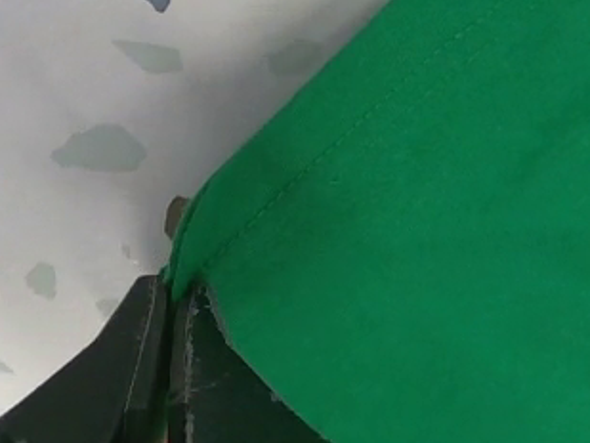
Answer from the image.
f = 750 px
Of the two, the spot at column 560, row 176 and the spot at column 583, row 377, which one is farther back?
spot at column 583, row 377
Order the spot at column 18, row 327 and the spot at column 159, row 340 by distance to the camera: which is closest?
spot at column 159, row 340
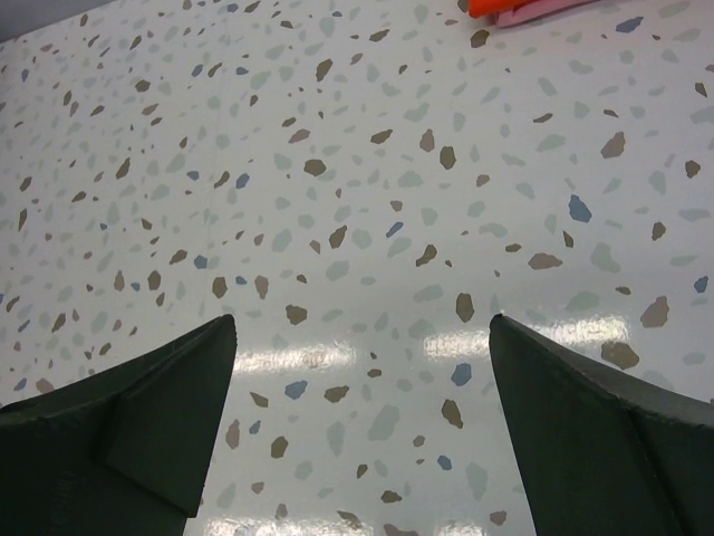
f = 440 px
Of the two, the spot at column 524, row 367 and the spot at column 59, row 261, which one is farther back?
spot at column 59, row 261
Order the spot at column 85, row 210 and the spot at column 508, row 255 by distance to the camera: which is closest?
spot at column 508, row 255
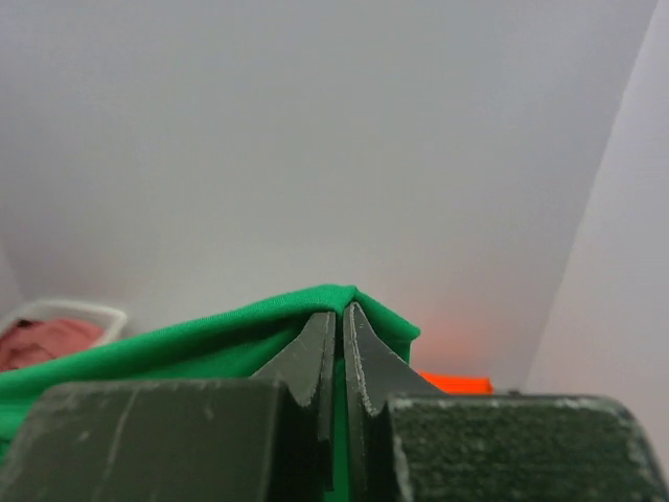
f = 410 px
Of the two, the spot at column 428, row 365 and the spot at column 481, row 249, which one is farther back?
spot at column 428, row 365
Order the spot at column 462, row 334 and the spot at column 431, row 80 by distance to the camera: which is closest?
spot at column 431, row 80
